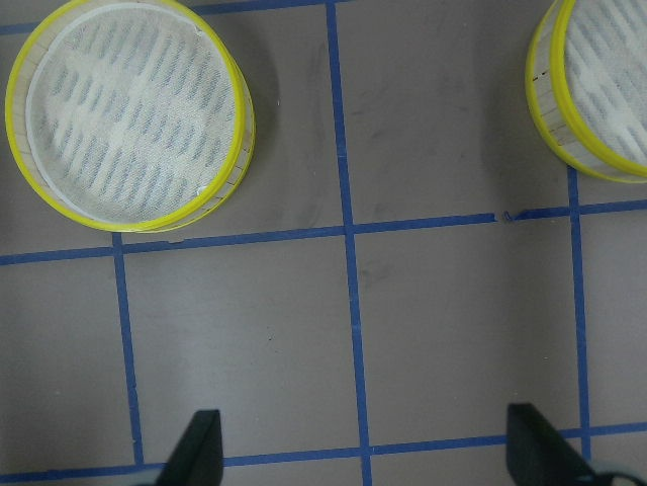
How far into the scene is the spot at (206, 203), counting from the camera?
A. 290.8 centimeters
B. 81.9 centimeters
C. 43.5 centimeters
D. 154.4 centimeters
C
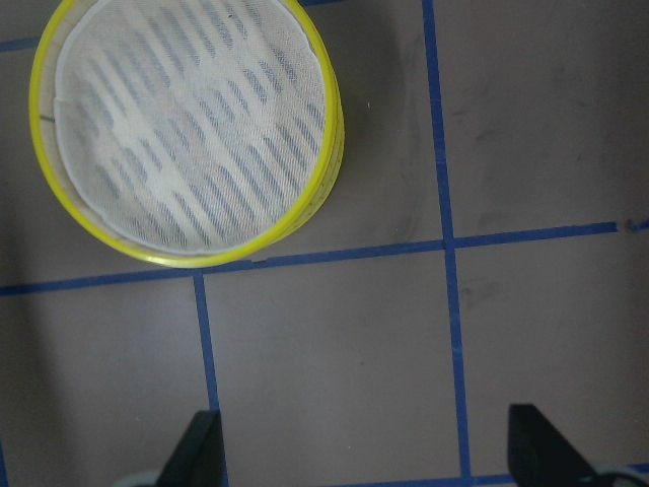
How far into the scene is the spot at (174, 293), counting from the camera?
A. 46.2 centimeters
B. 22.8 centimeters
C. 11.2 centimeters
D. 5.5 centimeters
A
